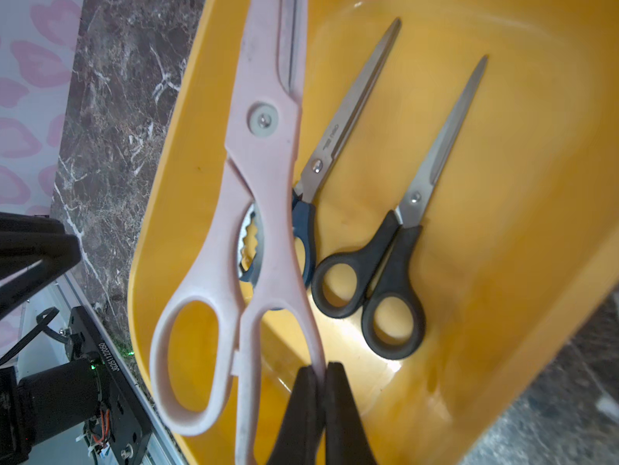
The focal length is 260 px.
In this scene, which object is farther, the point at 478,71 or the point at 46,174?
the point at 46,174

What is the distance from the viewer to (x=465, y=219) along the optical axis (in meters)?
0.12

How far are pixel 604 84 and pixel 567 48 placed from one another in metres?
0.02

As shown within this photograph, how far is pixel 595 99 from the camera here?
0.10m

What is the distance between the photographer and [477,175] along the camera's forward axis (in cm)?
11.8

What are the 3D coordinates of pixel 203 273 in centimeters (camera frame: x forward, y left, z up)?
(9.5, 3.8, -1.4)

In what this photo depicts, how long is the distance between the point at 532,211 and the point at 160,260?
192mm

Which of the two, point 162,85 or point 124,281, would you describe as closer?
point 162,85

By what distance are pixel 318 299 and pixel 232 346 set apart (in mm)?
66

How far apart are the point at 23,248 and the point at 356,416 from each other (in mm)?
150

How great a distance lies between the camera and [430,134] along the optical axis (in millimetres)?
129

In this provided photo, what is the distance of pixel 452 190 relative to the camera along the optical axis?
123mm

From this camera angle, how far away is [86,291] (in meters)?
0.35

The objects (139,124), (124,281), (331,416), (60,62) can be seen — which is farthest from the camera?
(60,62)

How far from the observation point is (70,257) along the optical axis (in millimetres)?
132

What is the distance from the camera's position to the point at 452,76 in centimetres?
12.3

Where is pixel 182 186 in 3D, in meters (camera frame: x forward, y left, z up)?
(0.151, 0.073, 0.024)

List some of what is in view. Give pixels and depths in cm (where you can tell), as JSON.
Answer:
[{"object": "yellow storage box", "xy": [548, 202]}, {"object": "beige-pink scissors", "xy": [262, 161], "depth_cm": 8.9}]
